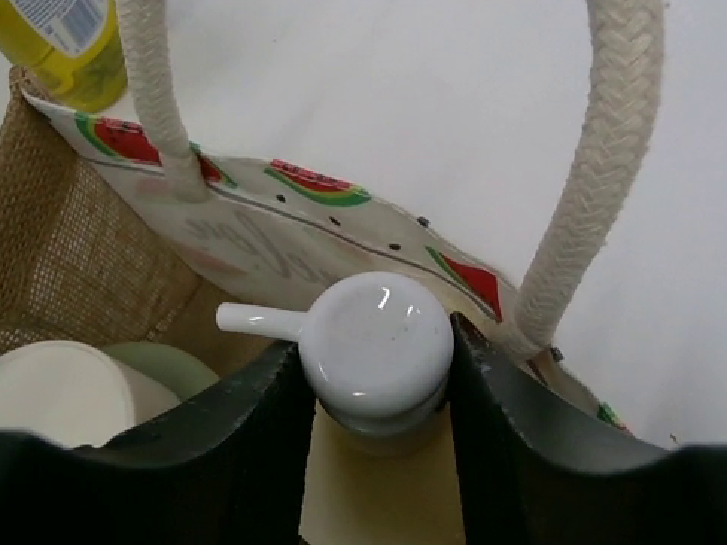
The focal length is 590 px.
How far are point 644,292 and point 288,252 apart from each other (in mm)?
191

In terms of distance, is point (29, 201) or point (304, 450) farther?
point (29, 201)

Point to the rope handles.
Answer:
(598, 109)

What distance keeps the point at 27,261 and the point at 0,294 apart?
1.2 centimetres

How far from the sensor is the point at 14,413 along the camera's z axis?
130 mm

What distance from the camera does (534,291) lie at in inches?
4.79

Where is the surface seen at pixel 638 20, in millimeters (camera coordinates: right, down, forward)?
(39, -36, 78)

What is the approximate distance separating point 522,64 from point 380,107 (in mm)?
95

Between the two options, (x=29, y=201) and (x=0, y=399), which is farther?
(x=29, y=201)

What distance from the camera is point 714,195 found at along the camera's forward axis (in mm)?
305

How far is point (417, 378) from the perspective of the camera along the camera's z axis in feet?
0.38

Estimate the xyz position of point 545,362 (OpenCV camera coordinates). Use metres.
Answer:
(0.044, 0.022, 0.140)

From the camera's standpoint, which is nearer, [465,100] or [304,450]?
[304,450]

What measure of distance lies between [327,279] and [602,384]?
0.499 feet

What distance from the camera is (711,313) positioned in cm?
27.8

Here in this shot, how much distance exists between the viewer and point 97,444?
12.5 cm

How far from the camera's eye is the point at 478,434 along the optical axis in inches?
3.81

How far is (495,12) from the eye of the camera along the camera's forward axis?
14.93 inches
